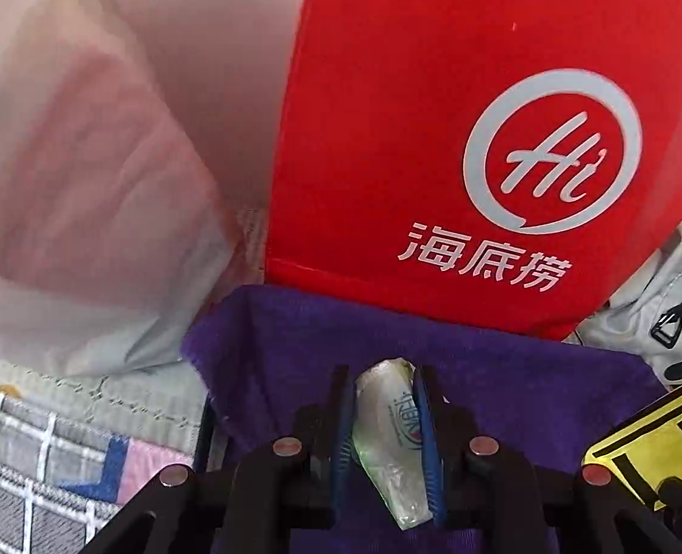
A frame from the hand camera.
Measured from the camera, the red paper bag at [450, 103] is 4.7 in away.
Of the spot at pixel [520, 225] and the small tissue pack at [392, 442], the camera is farther from the spot at pixel [520, 225].
The spot at pixel [395, 91] sits 4.7 in from the camera.
Looking at the spot at pixel [489, 465] and the spot at pixel [652, 250], the one further back is the spot at pixel [652, 250].
